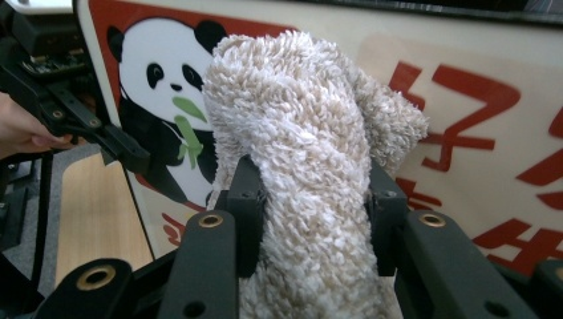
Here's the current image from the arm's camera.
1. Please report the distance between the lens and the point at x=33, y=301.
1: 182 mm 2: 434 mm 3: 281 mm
2
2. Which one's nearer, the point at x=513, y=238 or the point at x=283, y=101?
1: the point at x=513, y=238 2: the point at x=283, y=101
2
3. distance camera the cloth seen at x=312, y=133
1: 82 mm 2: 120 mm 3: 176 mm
1
